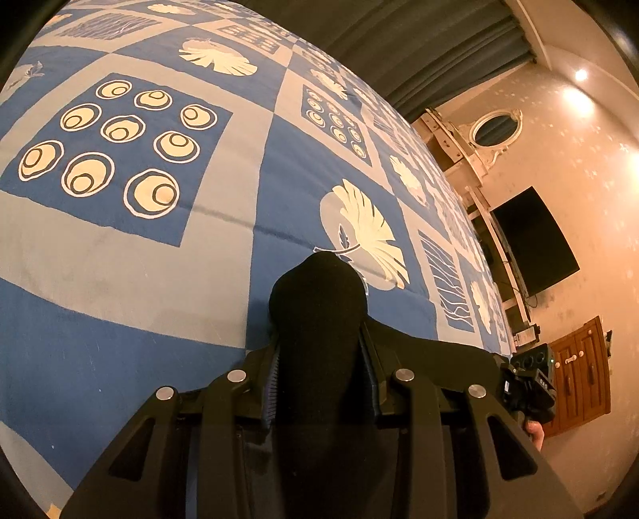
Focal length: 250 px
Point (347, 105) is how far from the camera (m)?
0.477 meters
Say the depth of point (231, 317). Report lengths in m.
0.113 meters
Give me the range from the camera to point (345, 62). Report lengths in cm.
194.8 centimeters
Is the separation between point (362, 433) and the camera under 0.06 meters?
No
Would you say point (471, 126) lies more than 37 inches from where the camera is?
Yes
